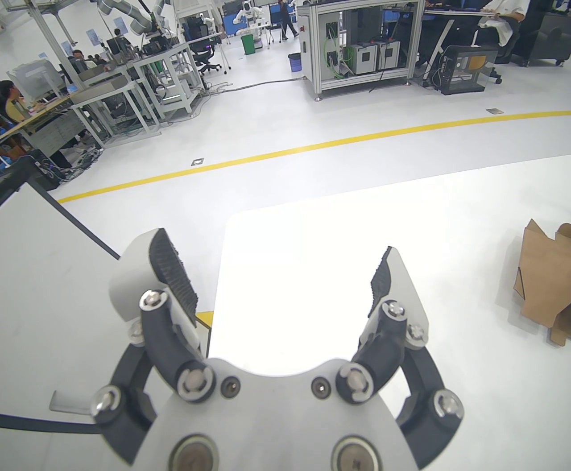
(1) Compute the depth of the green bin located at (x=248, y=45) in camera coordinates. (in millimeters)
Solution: 5400 millimeters.
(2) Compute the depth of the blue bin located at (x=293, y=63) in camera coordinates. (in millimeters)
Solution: 3665 millimeters.
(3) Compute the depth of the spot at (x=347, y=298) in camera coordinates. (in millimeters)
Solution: 327 millimeters.
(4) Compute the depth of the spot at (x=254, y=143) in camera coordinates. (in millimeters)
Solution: 2189 millimeters.
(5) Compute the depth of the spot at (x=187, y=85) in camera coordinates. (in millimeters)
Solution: 3176 millimeters.
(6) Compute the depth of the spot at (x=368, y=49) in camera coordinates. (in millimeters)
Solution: 2273 millimeters.
